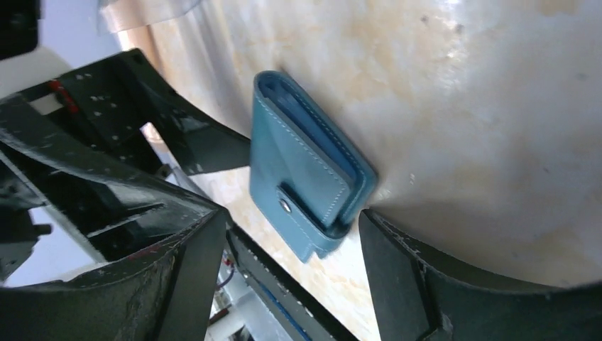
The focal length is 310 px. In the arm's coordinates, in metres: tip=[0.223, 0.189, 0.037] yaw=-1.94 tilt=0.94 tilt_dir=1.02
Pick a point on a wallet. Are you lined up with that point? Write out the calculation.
Wallet: at (312, 173)
Where the gripper would land if it went straight down: (311, 204)
Offset right in the picture ≈ 0.000 m
Offset up in the picture ≈ 0.022 m
Picture right, in the arm's axes = (cos(yaw), sin(yaw)) = (cos(-1.94), sin(-1.94)) = (-0.361, -0.933)
Picture up, in the arm's axes = (-sin(yaw), cos(yaw)) = (0.933, -0.361)
Move = offset right * picture right + offset up * picture up = 0.000 * (-0.361, -0.933) + 0.022 * (0.933, -0.361) = (0.021, -0.008) m
New position = tip + move = (0.223, 0.189) + (0.021, -0.008) = (0.244, 0.181) m
Length of the move = sqrt(0.021^2 + (-0.008)^2) = 0.022 m
Lined up (within 0.02 m)? 0.022 >= 0.02, so no
